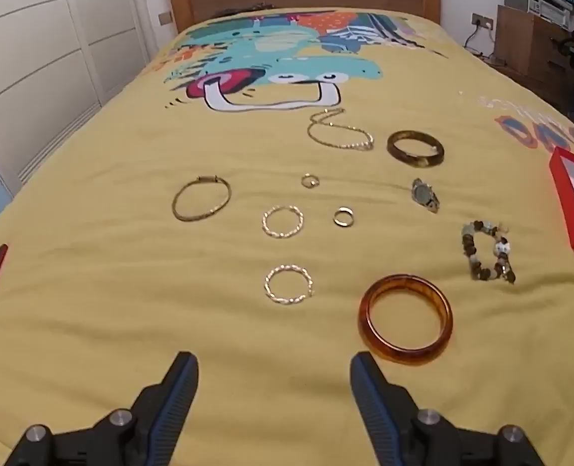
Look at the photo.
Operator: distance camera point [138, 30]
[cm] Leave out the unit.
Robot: 151.6
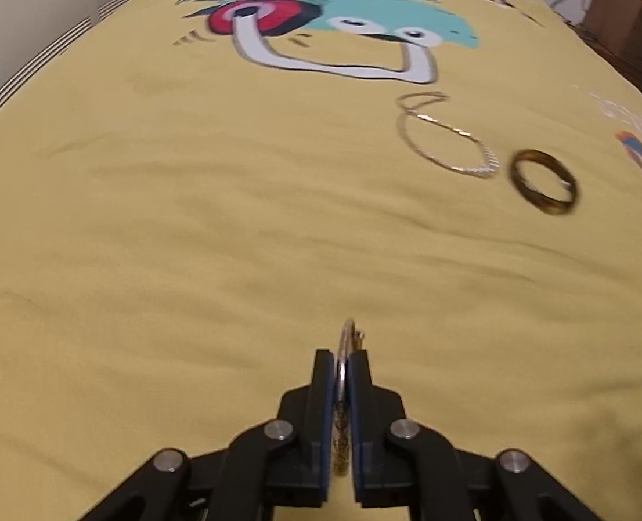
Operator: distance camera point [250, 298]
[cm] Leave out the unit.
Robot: 21.6
